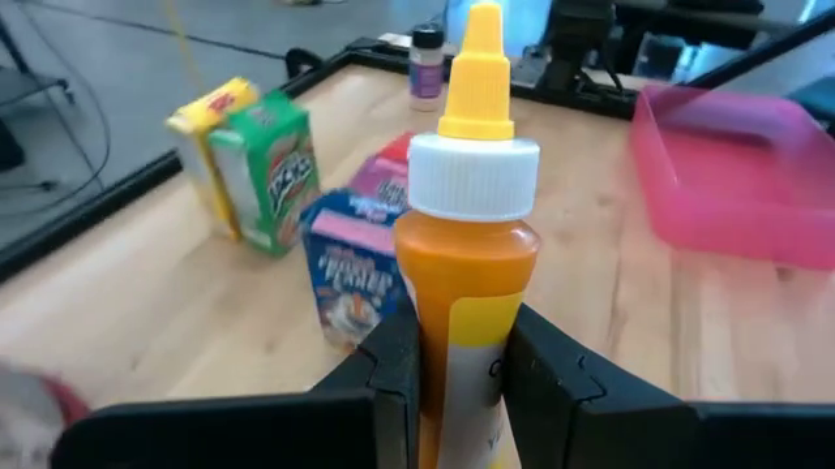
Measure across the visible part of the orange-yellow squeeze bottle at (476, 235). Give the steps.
Real span ≈ 2.8 cm
Edges: (394, 235), (536, 235)
Span in the image = 536 − 394 = 142 px
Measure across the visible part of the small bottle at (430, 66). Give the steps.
Real span ≈ 4.5 cm
Edges: (409, 66), (442, 67)
Span in the image = √((442 − 409)² + (67 − 66)²) = 33 px
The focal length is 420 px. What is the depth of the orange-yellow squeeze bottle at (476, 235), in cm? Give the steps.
Depth = focal length × real span ÷ span in the image = 420 × 2.8 ÷ 142 = 8.3 cm
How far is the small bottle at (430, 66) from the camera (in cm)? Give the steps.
Depth = focal length × real span ÷ span in the image = 420 × 4.5 ÷ 33 = 57.3 cm
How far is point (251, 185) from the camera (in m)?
0.336
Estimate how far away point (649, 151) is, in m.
0.471
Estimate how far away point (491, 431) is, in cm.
9.3
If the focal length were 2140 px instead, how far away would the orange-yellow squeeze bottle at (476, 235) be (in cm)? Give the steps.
Depth = focal length × real span ÷ span in the image = 2140 × 2.8 ÷ 142 = 42.2 cm
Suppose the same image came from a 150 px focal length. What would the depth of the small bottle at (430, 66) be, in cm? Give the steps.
Depth = focal length × real span ÷ span in the image = 150 × 4.5 ÷ 33 = 20.5 cm
